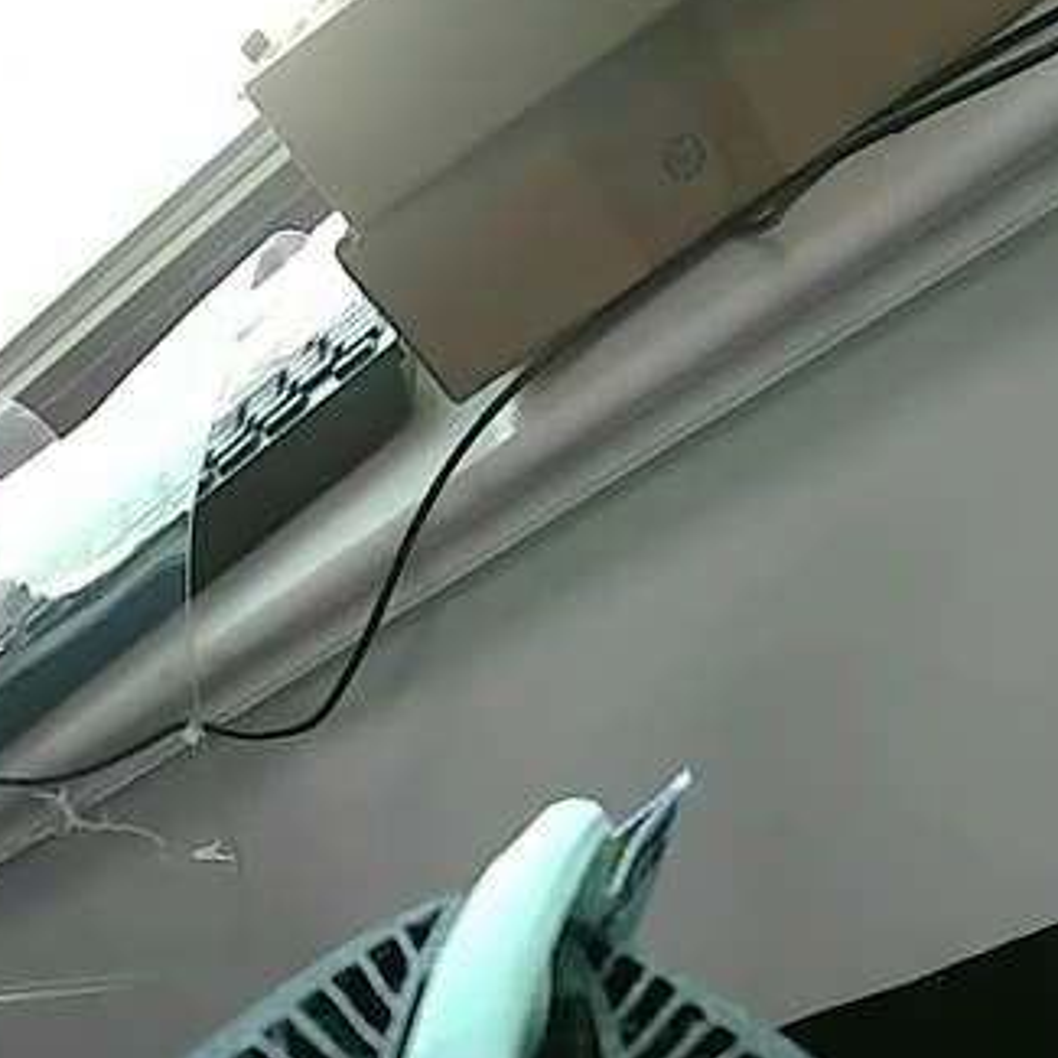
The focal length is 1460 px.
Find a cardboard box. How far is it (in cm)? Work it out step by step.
Location: (831, 21)
Edge pixels: (653, 24), (767, 191)
Apparent size = √((767 - 653)² + (191 - 24)²) = 202 px
Real size ≈ 4.7 cm
Depth = focal length · real size / apparent size = 1460 · 4.7 / 202 = 34.0 cm
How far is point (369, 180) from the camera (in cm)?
34.6
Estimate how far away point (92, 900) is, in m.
0.53
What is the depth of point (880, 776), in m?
0.47
